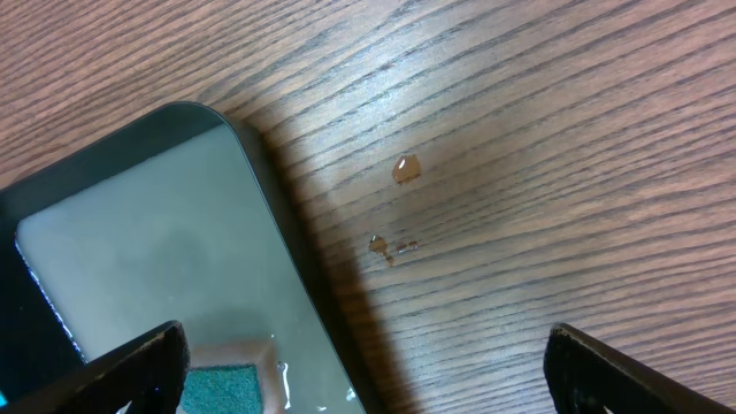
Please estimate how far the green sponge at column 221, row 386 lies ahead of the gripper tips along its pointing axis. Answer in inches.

2.5

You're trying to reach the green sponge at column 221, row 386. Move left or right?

left

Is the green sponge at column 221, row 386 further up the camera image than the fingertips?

no

